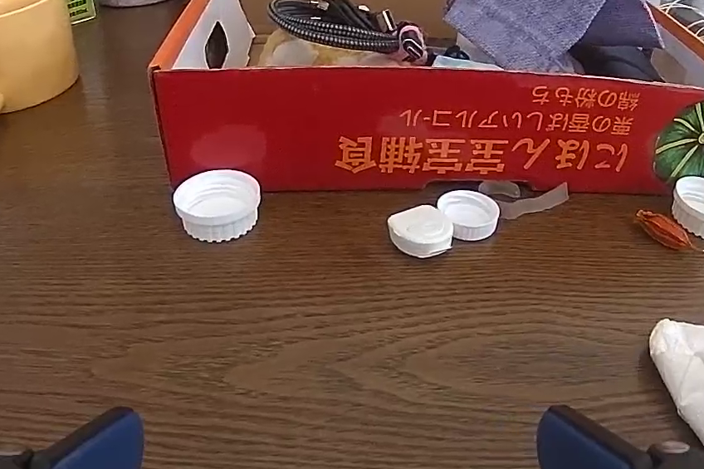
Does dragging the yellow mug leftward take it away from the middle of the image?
yes
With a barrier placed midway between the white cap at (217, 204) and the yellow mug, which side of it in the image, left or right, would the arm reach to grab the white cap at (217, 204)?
right
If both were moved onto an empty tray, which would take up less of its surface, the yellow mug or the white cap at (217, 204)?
the white cap
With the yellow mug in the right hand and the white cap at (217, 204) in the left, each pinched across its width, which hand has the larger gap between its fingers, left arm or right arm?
right arm
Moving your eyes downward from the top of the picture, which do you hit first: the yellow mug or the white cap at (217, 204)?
the yellow mug
